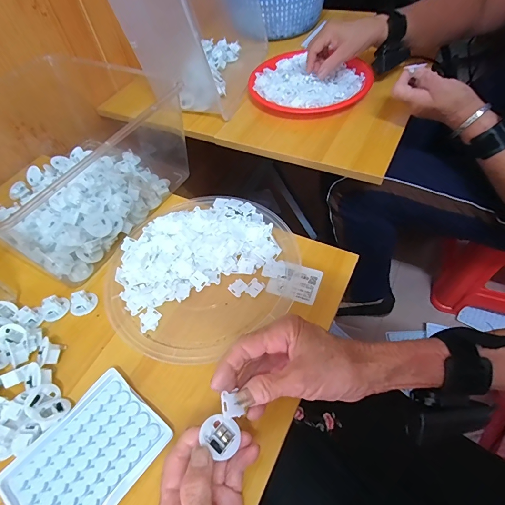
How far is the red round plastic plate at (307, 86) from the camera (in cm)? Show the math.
Edge pixels: (250, 74), (368, 92)
Real span ≈ 23.7 cm
Span in pixels = √((368 - 250)² + (92 - 74)²) = 119 px
Focal length ≈ 340 px
Depth = focal length · real span / span in pixels = 340 · 23.7 / 119 = 67.7 cm
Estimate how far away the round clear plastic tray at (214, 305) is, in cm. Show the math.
Edge pixels: (109, 264), (300, 264)
Real span ≈ 24.3 cm
Span in pixels = 300 - 109 = 191 px
Depth = focal length · real span / span in pixels = 340 · 24.3 / 191 = 43.3 cm
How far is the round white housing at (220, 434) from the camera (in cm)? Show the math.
Edge pixels: (219, 414), (219, 461)
Real span ≈ 3.8 cm
Span in pixels = 461 - 414 = 47 px
Depth = focal length · real span / span in pixels = 340 · 3.8 / 47 = 27.5 cm
